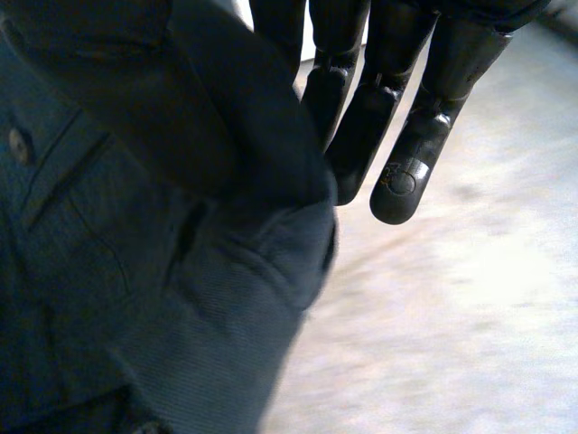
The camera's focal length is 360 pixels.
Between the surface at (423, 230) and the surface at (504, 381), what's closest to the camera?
The surface at (504, 381)
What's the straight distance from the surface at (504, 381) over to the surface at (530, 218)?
0.364 metres
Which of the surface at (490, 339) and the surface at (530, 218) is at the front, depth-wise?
The surface at (490, 339)
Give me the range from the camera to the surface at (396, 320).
0.624 metres
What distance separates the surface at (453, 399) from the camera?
0.561 metres
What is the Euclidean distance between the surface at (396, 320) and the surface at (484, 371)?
0.159 metres
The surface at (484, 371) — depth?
0.587 metres
